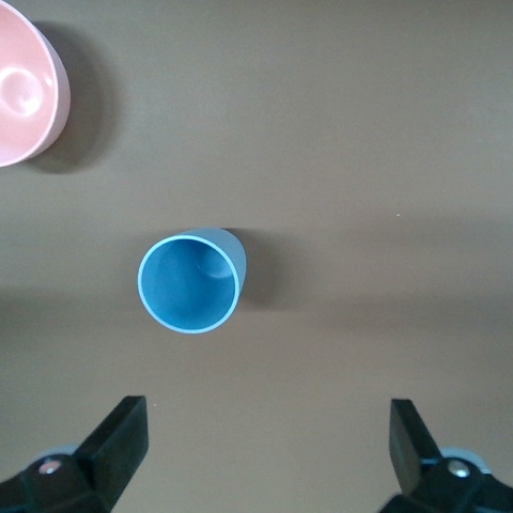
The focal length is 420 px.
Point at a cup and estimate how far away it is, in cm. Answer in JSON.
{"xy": [191, 275], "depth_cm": 40.2}
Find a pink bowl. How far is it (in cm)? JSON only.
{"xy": [11, 75], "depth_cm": 37.5}
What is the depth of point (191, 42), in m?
0.374
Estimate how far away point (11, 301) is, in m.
0.441
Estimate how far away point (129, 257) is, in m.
0.425
